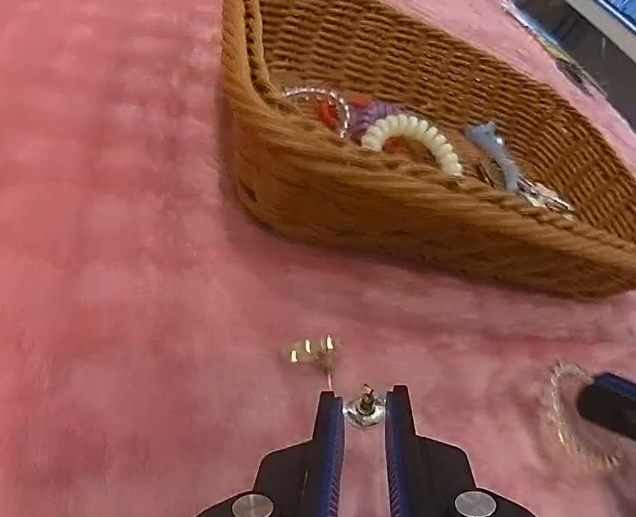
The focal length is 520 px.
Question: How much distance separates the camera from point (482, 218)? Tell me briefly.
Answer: From the viewpoint of this photo, point (482, 218) is 17.5 cm away.

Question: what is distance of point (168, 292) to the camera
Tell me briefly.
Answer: The distance from the camera to point (168, 292) is 16.3 cm.

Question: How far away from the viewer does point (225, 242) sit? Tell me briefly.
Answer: The depth of point (225, 242) is 19.0 cm.

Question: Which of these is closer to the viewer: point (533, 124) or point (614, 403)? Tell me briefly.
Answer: Between point (533, 124) and point (614, 403), the one that comes first in depth is point (614, 403).

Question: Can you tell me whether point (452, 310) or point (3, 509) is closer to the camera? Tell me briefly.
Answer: Of point (452, 310) and point (3, 509), the lower depth value goes to point (3, 509).

